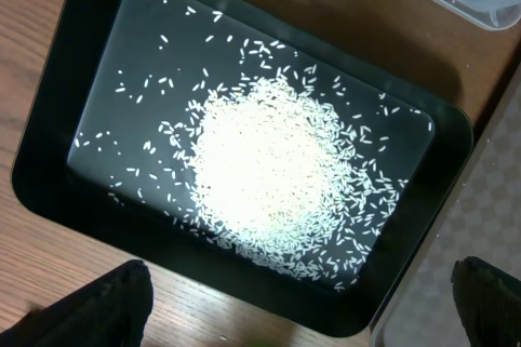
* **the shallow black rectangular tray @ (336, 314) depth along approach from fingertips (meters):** 0.12
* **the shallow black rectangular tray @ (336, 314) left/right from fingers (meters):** 0.03 right
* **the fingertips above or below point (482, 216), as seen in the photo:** below
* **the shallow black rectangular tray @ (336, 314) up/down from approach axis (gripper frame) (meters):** 0.16 down
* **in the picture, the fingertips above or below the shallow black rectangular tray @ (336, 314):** above
